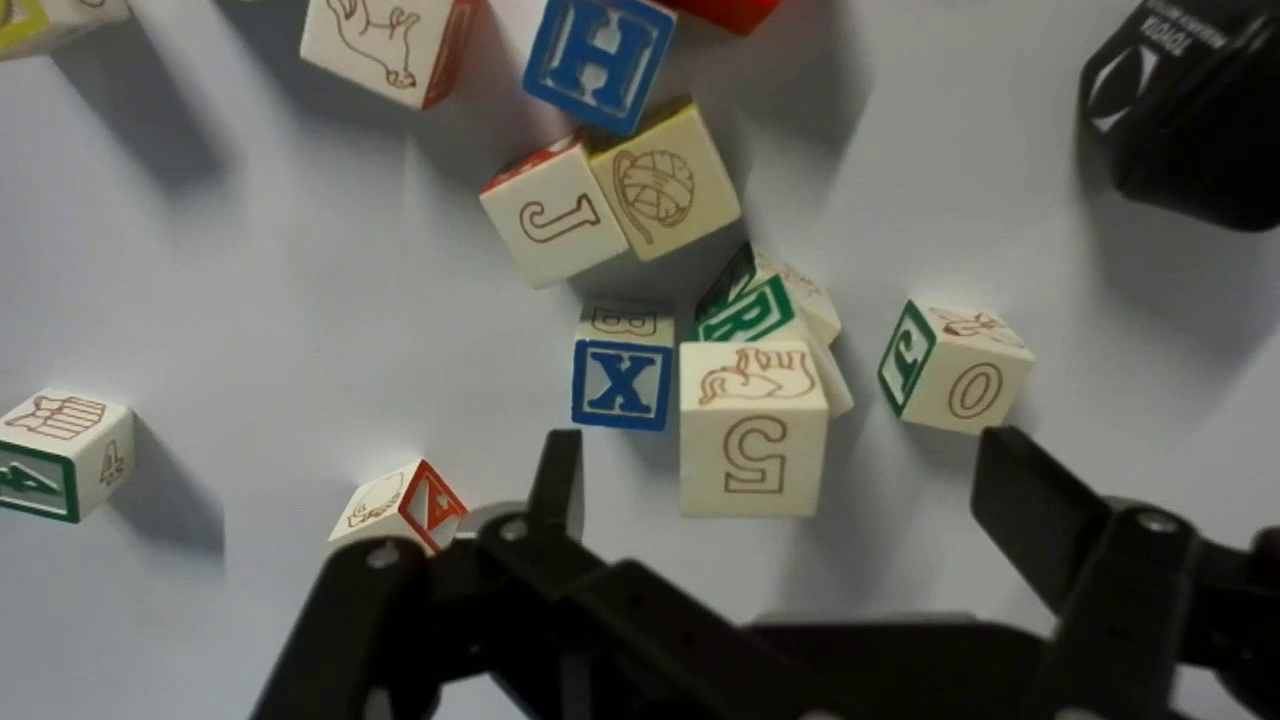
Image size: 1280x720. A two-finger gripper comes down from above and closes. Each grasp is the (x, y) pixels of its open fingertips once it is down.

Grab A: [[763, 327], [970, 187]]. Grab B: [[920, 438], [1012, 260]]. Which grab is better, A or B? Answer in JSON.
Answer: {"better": "B", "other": "misses"}

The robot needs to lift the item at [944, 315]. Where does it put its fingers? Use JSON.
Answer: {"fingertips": [[858, 423], [1051, 290]]}

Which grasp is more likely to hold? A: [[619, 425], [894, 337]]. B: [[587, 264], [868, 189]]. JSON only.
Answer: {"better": "A", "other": "misses"}

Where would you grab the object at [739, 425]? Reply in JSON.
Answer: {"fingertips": [[632, 406], [888, 353]]}

